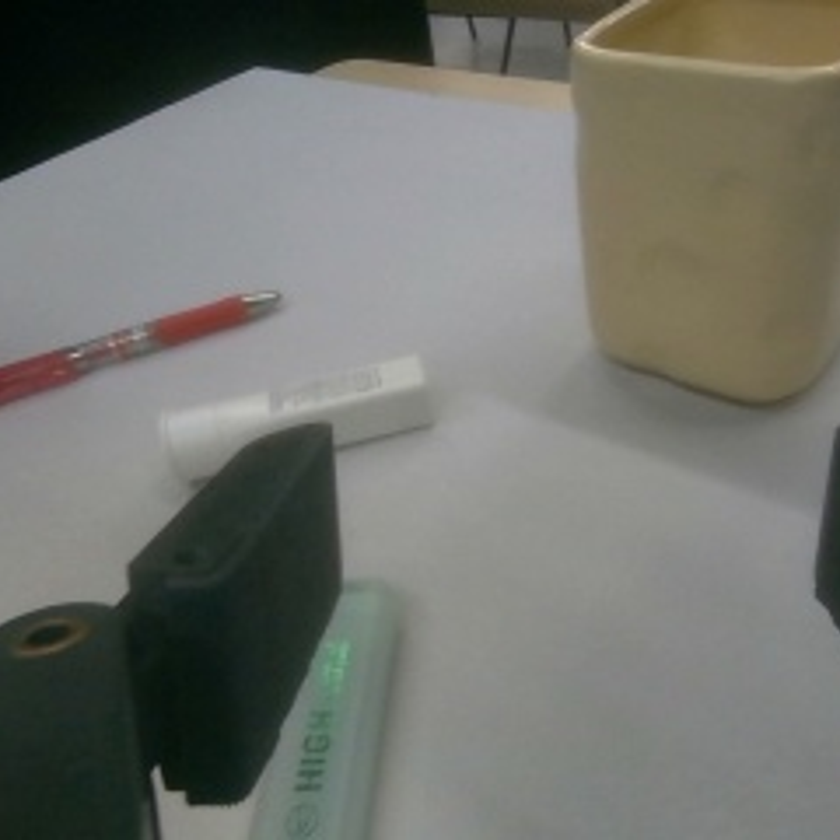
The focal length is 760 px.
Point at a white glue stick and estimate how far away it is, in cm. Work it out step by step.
Position in the image: (369, 400)
Endpoints: (169, 451), (424, 388)
Span in pixels = √((424 - 169)² + (451 - 388)²) = 263 px
True span ≈ 8.5 cm
Depth = focal length · true span / span in pixels = 760 · 8.5 / 263 = 24.6 cm
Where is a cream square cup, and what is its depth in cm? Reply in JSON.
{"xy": [740, 96], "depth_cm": 19.1}
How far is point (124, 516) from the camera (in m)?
0.26
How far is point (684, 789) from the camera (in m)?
0.17
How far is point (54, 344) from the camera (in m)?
0.34
